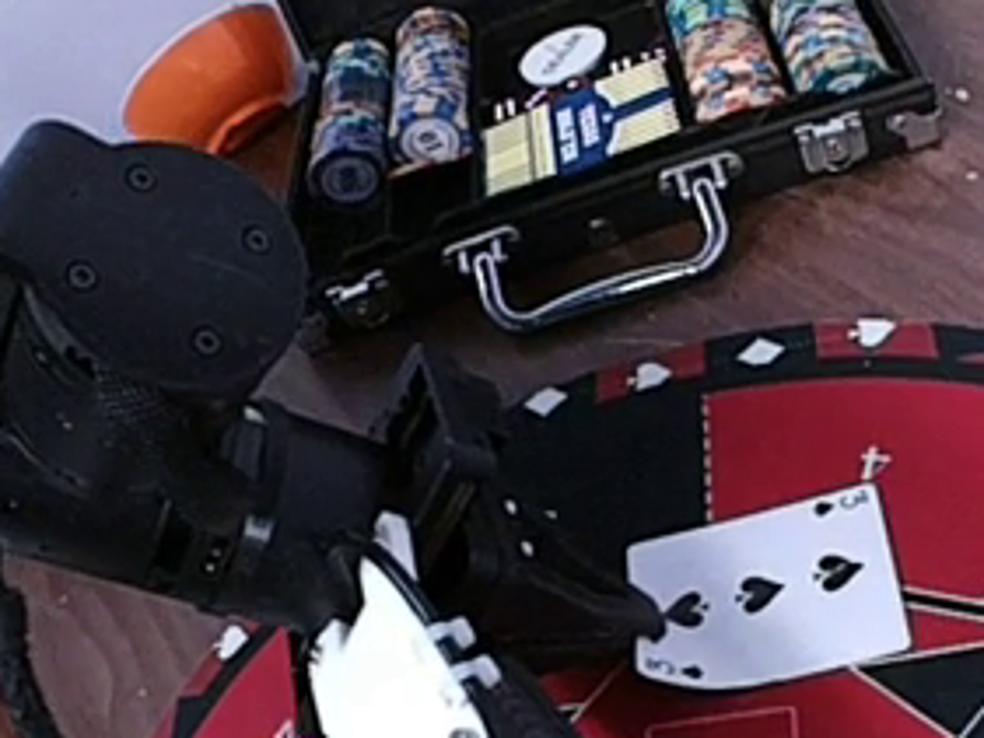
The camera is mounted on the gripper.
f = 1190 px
### Estimate the distance between the camera and the orange disc near column 215, row 85. Round it. Say it as you would aloud.
twenty-five inches

### What's the distance from my viewpoint to the white-faced playing card near column 782, row 592? Round it. Say it as you would aloud.
fourteen inches

### Ignore everything else; how wide is the white-faced playing card near column 782, row 592? Round it. Say it as you would aloud.
three inches

